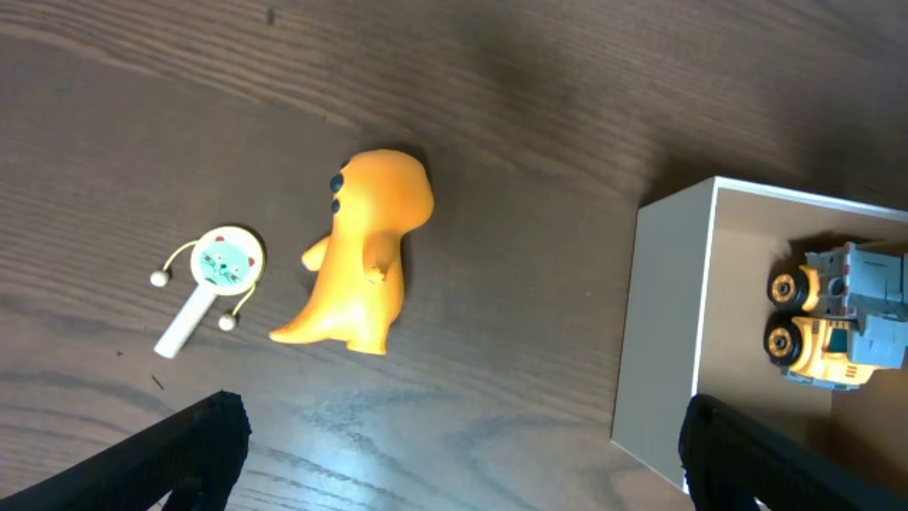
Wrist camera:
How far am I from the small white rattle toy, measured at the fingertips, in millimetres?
295 mm.

